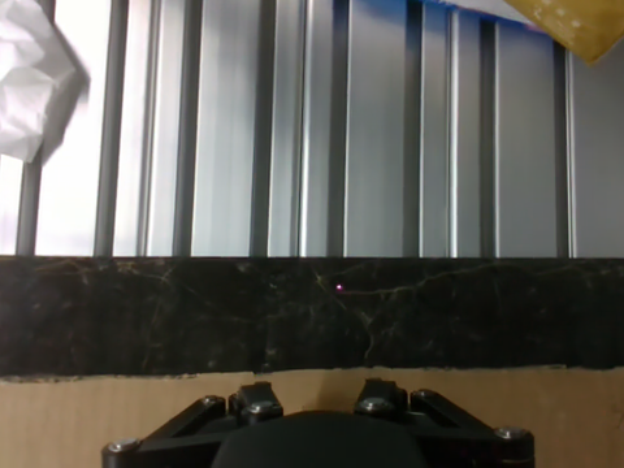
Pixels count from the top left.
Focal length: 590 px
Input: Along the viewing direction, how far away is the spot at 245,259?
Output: About 0.305 meters.
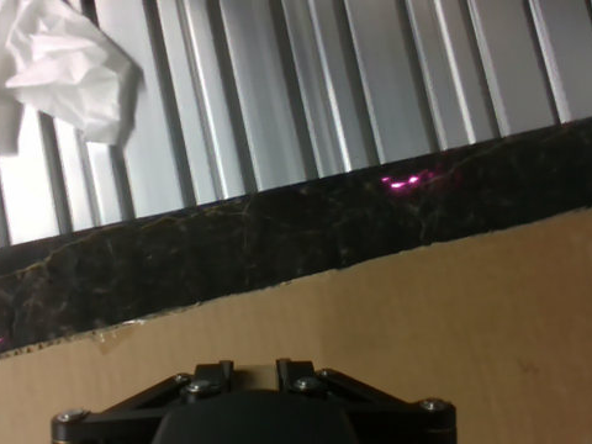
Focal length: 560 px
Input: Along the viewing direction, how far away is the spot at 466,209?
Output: About 0.351 meters.
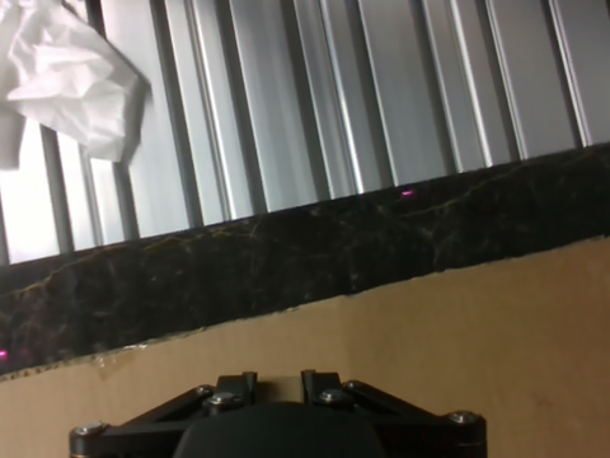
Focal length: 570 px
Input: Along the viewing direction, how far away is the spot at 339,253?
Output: About 0.344 meters.
